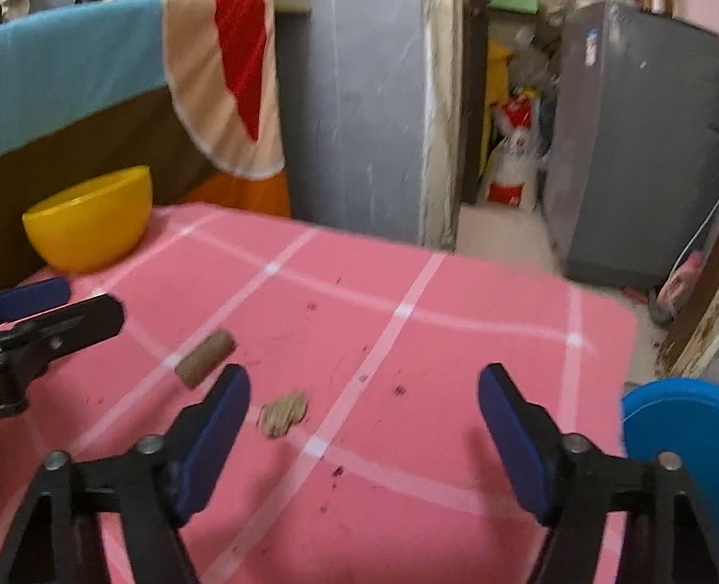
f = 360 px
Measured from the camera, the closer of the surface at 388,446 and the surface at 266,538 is the surface at 266,538.
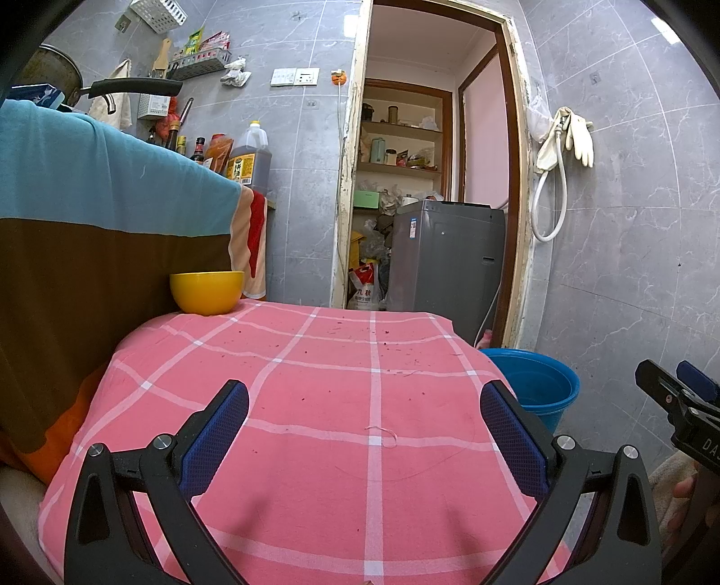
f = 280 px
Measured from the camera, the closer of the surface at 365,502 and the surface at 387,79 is the surface at 365,502.
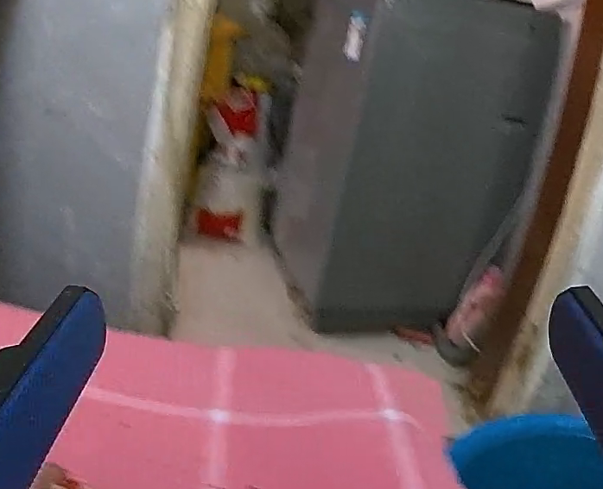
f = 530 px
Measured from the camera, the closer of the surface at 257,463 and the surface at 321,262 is the surface at 257,463.
